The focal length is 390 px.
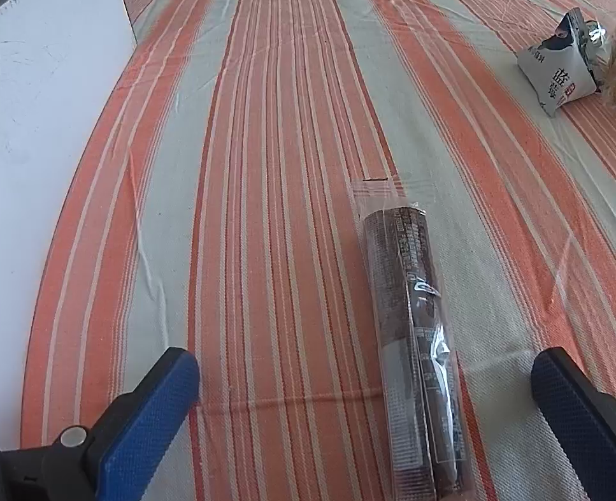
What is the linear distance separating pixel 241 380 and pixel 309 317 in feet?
0.098

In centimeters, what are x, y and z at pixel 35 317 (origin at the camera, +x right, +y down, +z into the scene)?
(-11.8, 2.9, 13.6)

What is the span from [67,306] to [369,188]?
0.133 m

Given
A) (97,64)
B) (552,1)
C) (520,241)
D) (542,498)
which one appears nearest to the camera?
(542,498)

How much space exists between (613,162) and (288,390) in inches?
7.22

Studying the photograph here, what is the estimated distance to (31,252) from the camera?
141mm

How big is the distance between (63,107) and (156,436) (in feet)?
0.571

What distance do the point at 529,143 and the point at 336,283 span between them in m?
0.118

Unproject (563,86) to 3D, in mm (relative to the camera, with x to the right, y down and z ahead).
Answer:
(131, -87, 161)

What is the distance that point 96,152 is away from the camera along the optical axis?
0.626 ft

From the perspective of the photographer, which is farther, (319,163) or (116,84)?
(116,84)

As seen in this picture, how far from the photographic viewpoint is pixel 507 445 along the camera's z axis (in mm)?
93

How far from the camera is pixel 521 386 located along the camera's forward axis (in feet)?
0.336

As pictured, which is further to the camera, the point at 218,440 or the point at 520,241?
the point at 520,241

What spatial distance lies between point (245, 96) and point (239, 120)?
22 millimetres

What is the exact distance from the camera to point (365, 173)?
0.159 meters

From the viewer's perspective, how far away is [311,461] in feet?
0.328

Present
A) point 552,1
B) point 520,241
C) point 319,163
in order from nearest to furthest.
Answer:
1. point 520,241
2. point 319,163
3. point 552,1

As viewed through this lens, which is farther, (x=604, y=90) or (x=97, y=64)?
(x=97, y=64)

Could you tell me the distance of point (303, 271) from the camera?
135 millimetres

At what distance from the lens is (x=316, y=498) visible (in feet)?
0.307

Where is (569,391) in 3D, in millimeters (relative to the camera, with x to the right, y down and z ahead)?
(63, 36, 77)

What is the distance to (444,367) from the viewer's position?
0.096m
